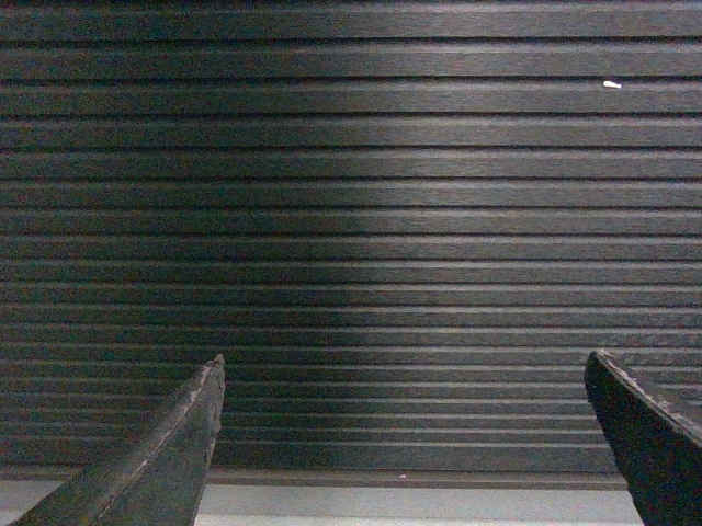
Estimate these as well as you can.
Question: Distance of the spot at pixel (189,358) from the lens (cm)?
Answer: 40.1cm

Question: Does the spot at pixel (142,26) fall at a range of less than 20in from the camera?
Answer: yes

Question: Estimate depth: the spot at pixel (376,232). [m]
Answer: 0.344m

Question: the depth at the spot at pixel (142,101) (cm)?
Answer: 29.6cm

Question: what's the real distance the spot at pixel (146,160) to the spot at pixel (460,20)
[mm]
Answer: 232mm

